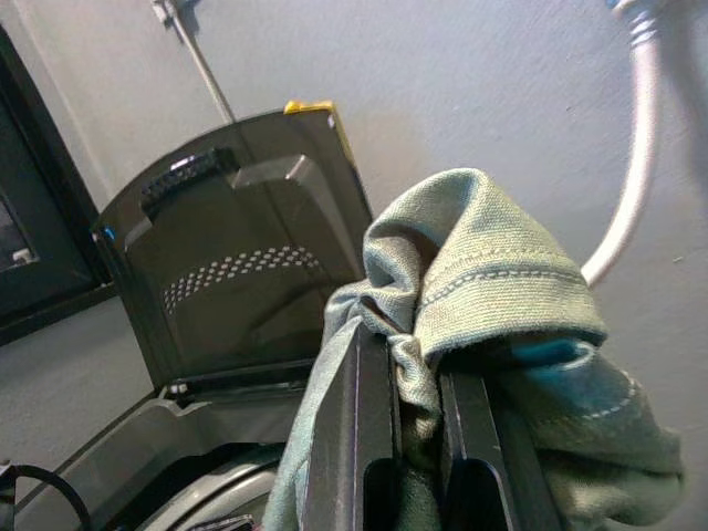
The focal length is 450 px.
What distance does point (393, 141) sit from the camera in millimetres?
536

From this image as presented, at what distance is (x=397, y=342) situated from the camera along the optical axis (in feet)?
0.275

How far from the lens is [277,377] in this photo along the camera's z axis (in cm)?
51.8

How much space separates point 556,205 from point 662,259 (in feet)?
0.369

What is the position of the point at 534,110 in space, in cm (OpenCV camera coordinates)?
(18.6, -15.5, 46.0)

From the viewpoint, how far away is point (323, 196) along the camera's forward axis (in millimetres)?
430

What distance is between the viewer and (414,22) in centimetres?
48.5

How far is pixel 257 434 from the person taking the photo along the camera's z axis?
1.830 ft

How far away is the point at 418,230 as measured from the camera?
9.7cm

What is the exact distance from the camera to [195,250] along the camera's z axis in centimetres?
53.4

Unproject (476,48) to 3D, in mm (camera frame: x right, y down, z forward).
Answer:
(128, -222, 467)

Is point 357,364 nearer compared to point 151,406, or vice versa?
point 357,364

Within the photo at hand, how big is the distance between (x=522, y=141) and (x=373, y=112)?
6.87 inches

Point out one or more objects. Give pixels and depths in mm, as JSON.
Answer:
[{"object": "cloth", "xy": [498, 321], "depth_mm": 73}]

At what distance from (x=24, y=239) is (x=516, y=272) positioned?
85.1cm

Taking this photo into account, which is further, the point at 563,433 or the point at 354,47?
the point at 354,47

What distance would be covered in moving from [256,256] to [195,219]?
86 millimetres

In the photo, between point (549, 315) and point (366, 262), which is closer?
point (549, 315)
